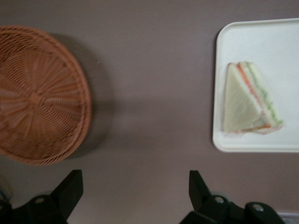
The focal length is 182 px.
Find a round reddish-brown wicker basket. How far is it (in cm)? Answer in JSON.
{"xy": [40, 96], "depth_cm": 41.1}
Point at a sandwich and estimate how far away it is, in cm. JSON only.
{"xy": [250, 100], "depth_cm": 32.6}
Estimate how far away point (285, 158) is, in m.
0.404
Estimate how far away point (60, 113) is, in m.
0.416
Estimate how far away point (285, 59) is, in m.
0.357
